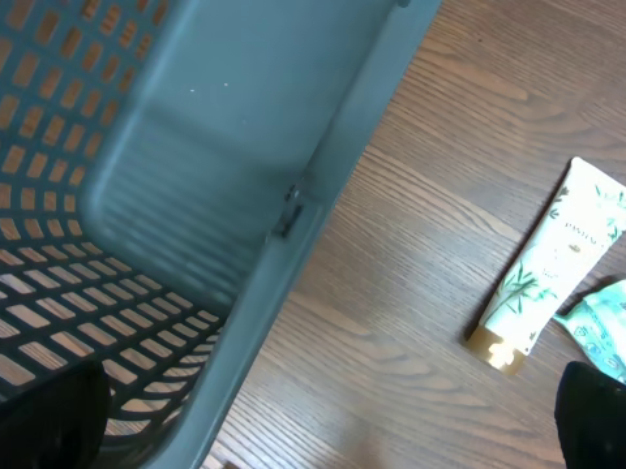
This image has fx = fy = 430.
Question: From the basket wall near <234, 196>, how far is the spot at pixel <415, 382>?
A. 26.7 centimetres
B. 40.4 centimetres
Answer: A

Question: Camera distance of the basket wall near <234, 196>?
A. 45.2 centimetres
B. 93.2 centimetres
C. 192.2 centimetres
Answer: A

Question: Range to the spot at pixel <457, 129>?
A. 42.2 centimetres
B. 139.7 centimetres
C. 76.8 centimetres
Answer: A

